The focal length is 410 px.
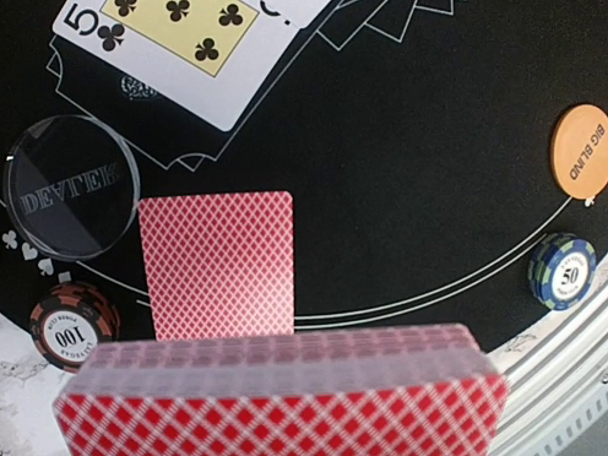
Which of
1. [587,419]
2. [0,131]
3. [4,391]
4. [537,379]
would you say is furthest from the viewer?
[587,419]

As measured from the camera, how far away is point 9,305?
162 millimetres

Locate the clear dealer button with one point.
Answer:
[71, 185]

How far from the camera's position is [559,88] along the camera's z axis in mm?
169

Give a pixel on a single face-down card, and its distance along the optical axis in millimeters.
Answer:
[218,264], 170 millimeters

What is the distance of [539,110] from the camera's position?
6.74 inches

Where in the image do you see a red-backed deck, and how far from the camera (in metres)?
(282, 439), 0.048 metres

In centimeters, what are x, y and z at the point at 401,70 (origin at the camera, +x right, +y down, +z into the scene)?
(4.0, -6.5, 15.9)

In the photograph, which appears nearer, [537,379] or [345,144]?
[345,144]

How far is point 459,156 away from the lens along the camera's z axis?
17.2 centimetres

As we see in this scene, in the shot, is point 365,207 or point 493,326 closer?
point 365,207

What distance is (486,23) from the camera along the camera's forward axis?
0.514 feet

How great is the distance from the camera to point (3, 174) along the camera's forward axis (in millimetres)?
146

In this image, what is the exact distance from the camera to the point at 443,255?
18.5 cm

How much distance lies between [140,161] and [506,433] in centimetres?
27.5

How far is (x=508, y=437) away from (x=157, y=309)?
24.1cm

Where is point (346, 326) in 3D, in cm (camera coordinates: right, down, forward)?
(2.0, 4.6, 18.8)

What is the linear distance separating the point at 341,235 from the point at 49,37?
5.88 inches

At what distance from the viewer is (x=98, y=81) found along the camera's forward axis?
0.14 meters

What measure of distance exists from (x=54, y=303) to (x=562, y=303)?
243mm
